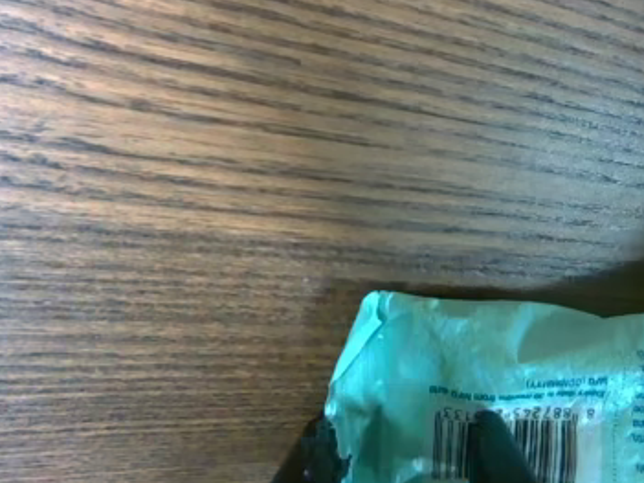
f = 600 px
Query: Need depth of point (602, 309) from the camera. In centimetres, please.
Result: 11 cm
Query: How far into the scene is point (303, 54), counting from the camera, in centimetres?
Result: 8 cm
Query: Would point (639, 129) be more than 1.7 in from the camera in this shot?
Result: yes
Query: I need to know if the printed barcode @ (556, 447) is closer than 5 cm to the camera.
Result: no
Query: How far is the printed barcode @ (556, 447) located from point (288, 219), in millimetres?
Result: 57 mm
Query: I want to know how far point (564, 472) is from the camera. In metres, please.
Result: 0.09 m
